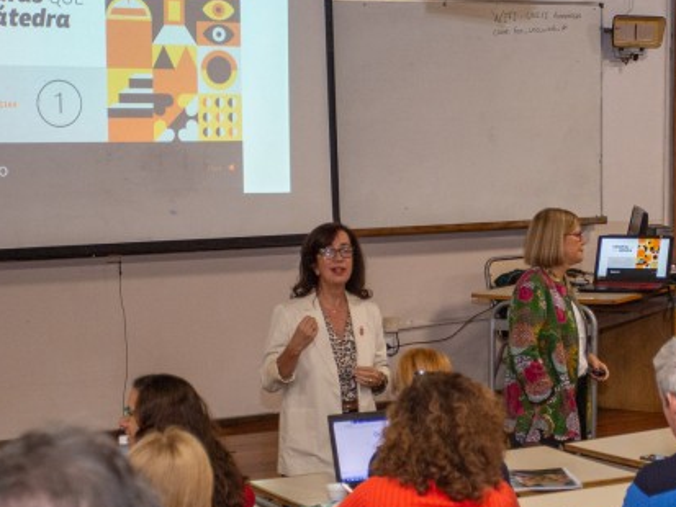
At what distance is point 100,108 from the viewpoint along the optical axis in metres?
7.44

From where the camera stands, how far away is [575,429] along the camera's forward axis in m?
5.79

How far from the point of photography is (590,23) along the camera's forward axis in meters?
8.61

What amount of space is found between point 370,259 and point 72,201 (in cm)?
165

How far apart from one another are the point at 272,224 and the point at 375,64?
102 cm

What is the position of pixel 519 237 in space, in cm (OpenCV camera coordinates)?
(102, -9, 861)

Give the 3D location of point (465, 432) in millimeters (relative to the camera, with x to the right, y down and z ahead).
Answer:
(268, 375, 3205)

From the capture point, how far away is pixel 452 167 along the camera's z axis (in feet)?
27.3

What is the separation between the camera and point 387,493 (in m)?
3.25

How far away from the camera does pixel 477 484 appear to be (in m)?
3.25

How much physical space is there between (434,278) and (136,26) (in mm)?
2130

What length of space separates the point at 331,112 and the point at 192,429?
4256mm

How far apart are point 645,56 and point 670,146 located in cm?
54

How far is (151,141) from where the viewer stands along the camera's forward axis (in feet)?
24.8

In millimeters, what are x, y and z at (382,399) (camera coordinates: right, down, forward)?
(175, 576, 6041)

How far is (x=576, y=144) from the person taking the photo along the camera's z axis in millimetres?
8624

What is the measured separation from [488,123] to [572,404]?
9.64ft

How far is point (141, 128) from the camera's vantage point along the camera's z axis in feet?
24.7
